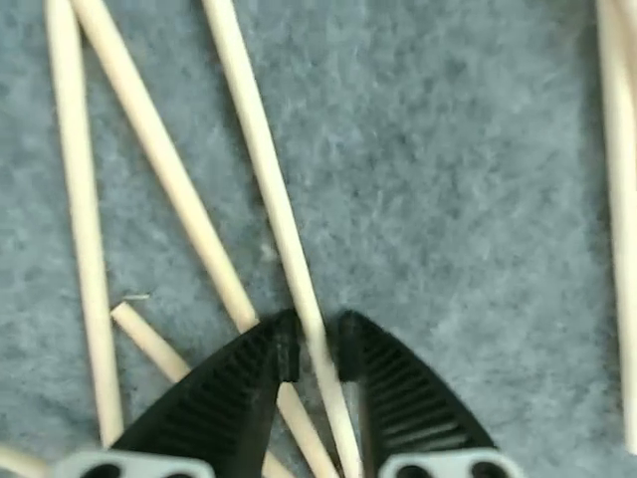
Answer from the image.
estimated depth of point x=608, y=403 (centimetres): 13.6
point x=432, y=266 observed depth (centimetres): 12.3
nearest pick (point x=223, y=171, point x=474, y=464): point x=474, y=464
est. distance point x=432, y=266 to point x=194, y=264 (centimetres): 6.5
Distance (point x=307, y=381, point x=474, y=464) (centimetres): 6.8
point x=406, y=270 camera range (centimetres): 12.4
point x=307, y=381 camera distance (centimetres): 13.6
